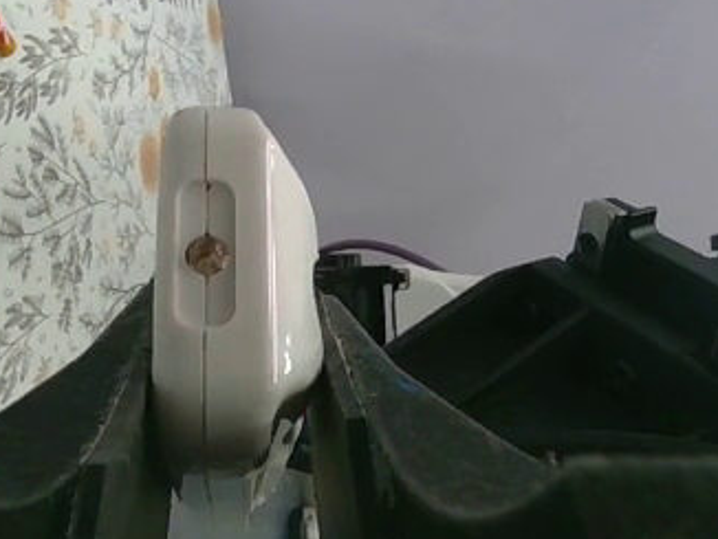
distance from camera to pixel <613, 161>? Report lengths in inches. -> 31.7 in
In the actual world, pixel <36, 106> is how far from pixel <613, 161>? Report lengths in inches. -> 22.3 in
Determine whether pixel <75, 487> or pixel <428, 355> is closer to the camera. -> Pixel <75, 487>
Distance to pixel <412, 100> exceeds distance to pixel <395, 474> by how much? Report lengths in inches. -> 28.3 in
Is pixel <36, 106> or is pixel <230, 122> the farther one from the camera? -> Pixel <36, 106>
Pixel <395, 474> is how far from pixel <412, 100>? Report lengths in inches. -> 29.2 in
